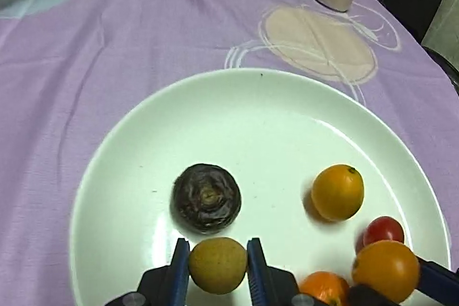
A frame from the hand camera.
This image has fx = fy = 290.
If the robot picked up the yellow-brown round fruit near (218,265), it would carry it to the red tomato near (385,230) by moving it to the right in the frame.
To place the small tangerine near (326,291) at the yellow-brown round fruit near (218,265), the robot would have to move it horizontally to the left in the image.
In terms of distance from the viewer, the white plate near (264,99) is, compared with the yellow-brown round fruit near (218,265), farther.
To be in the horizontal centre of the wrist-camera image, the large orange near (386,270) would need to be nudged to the left.
